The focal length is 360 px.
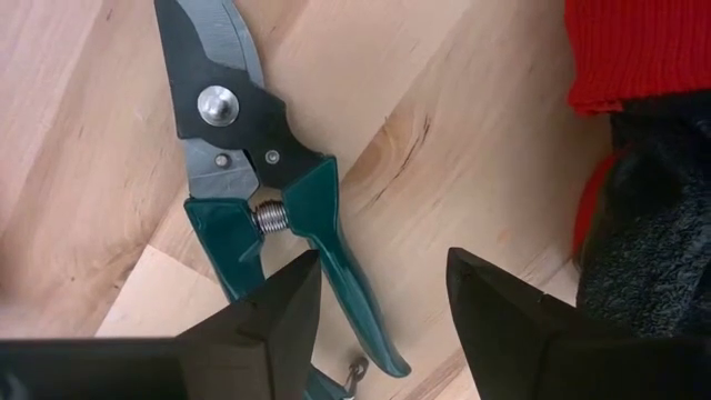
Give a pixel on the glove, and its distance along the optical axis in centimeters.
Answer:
[644,145], 8.6 centimeters

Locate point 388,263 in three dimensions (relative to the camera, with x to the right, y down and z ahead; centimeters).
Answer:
(1.4, 2.4, 14.0)

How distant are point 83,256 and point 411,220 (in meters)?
0.126

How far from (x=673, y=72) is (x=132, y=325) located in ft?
0.632

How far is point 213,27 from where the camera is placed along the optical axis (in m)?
0.104

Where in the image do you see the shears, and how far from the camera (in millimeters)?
(291, 165), 117 millimeters

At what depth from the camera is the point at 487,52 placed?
115 mm

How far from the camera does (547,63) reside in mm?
116

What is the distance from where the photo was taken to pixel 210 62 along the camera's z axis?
0.345 feet

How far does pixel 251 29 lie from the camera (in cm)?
11.2

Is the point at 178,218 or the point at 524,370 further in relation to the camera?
the point at 178,218

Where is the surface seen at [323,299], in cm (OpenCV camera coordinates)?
(-1.1, 3.9, 14.4)

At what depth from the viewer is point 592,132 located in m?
0.124

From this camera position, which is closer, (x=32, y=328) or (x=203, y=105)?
(x=203, y=105)

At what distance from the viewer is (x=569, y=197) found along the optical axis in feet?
0.432

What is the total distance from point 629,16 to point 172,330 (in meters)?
0.183

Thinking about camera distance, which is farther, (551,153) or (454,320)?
(551,153)

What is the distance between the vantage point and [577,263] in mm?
139

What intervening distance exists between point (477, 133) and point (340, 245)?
6.0 cm
